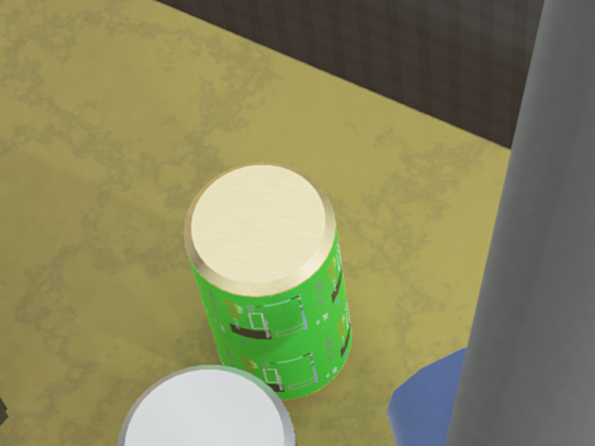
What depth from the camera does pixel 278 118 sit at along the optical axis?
2.993 feet

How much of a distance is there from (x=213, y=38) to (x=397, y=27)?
0.593ft

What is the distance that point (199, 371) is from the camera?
725mm

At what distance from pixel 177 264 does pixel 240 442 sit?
0.608ft

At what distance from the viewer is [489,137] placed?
1.138m

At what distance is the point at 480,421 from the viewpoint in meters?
0.542

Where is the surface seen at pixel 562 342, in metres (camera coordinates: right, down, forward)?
(0.072, 0.032, 0.466)

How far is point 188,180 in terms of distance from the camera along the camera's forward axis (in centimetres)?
89.9

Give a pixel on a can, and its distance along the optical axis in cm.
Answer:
[271,276], 73.0 cm

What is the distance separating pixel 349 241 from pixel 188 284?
84 millimetres

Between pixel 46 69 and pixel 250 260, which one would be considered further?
pixel 46 69

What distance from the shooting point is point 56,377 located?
851 mm

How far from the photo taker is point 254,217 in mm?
744

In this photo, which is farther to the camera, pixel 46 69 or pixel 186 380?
pixel 46 69

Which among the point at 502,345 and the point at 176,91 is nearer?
the point at 502,345

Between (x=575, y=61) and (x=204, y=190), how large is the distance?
393 millimetres

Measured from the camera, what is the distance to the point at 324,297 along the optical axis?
0.761 metres

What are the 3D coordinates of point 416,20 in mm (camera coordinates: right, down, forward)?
(74, -125, 1065)
